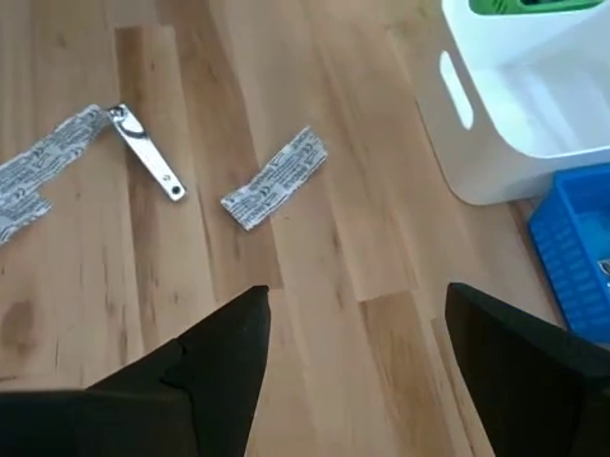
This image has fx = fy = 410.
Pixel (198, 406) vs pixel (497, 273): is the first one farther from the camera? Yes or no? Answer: No
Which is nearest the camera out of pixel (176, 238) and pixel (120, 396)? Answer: Pixel (120, 396)
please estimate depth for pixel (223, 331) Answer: 0.077 meters
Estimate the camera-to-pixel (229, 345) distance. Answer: 0.074 meters
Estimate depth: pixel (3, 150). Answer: 0.280 meters
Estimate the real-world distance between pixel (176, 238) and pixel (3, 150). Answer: 0.130 meters
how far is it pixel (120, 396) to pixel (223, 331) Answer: 0.035 meters
